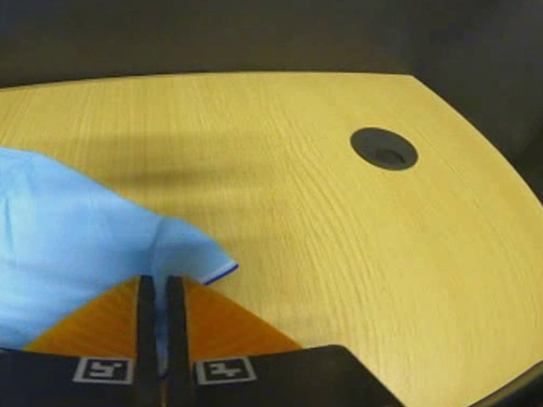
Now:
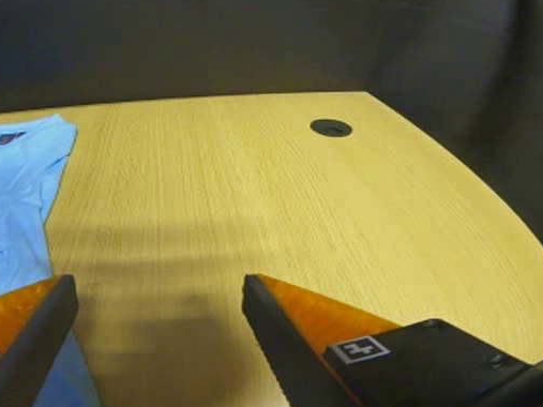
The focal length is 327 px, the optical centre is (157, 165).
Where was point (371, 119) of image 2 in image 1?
[433, 133]
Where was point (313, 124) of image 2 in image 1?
[355, 139]
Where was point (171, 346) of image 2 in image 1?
out of view
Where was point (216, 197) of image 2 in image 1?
hidden
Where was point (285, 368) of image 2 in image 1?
on the gripper
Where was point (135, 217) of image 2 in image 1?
hidden
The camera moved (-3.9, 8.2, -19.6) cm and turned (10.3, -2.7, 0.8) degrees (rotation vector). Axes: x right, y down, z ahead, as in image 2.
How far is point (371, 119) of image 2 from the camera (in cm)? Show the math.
Match in image 1: (433, 133)
Lens distortion: too large to triangulate
Estimated depth ≈ 41.9 cm
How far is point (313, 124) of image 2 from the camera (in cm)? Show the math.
Match in image 1: (355, 139)
Lens distortion: too large to triangulate
Estimated depth ≈ 42.2 cm
